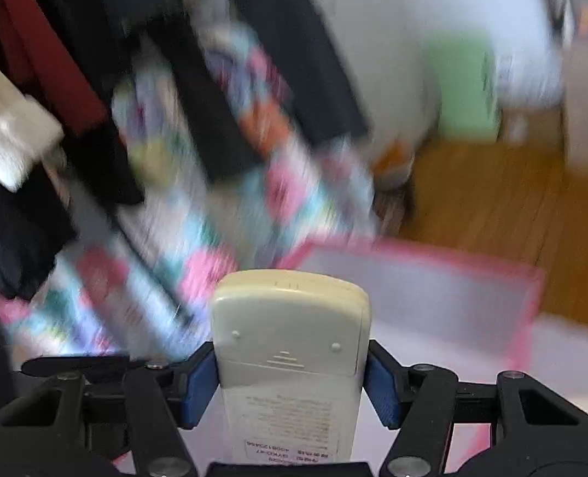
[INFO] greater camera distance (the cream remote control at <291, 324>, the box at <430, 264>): the box
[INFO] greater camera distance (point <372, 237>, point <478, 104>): point <478, 104>
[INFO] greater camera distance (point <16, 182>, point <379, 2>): point <379, 2>
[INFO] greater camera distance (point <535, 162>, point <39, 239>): point <535, 162>
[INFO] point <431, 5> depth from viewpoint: 6.1 ft
